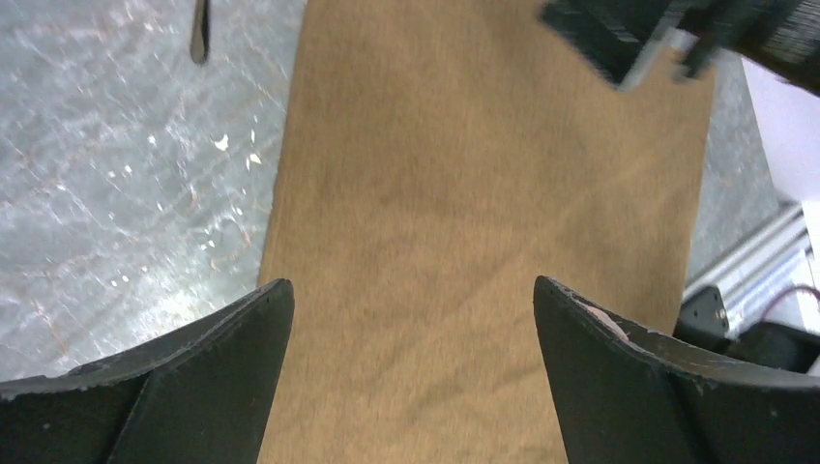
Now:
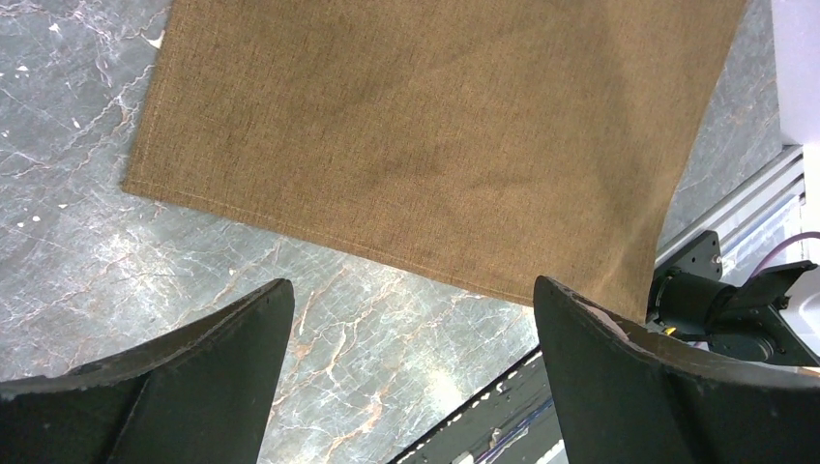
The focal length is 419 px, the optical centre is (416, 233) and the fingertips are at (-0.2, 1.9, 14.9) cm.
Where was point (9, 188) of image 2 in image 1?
[109, 256]
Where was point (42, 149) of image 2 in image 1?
[134, 226]
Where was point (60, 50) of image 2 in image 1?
[154, 155]
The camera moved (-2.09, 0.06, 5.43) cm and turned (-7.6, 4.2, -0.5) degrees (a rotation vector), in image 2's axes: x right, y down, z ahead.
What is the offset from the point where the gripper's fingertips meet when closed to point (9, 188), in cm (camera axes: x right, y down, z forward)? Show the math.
Same point in image 1: (109, 256)
Lens distortion: small
With the camera's turn undone = (109, 256) rotated by (7.6, -4.2, 0.5) degrees = (58, 197)
Shift in x = 58 - 9 = 49 px
Pixels from centre = 58 - 416 = -358 px
Depth = (focal length × move right - pixels from centre × move ahead) / shift = (419 × (-2.09) - (-358) × 5.43) / 49 = (-875.71 - (-1943.94)) / 49 = 1068.23 / 49 = 21.8 cm
Right of the camera ≈ -21.4 cm
Down from the camera ≈ -2.3 cm
Offset = (right, down, depth) - fingertips = (-21.4, -2.3, 21.8) - (-0.2, 1.9, 14.9) = (-21.2, -4.2, 6.9) cm
Between the fingers? no
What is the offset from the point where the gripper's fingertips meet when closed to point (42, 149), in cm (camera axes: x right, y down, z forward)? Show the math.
Same point in image 1: (134, 226)
Lens distortion: small
With the camera's turn undone = (134, 226) rotated by (7.6, -4.2, 0.5) degrees = (83, 165)
Shift in x = 83 - 42 = 41 px
Pixels from centre = 83 - 416 = -333 px
Depth = (focal length × move right - pixels from centre × move ahead) / shift = (419 × (-2.09) - (-333) × 5.43) / 41 = (-875.71 - (-1808.19)) / 41 = 932.48 / 41 = 22.7 cm
Right of the camera ≈ -20.5 cm
Down from the camera ≈ -4.6 cm
Offset = (right, down, depth) - fingertips = (-20.5, -4.6, 22.7) - (-0.2, 1.9, 14.9) = (-20.3, -6.5, 7.8) cm
Between the fingers? no
